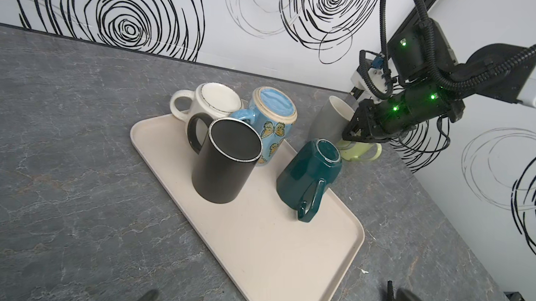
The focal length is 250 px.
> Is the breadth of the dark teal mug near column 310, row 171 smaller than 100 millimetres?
yep
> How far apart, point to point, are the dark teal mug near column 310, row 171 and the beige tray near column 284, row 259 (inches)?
about 5.2 inches
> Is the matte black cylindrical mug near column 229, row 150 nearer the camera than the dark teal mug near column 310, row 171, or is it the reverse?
the matte black cylindrical mug
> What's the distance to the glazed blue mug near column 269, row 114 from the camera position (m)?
about 0.392 metres
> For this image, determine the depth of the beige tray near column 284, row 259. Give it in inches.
about 14.8 inches
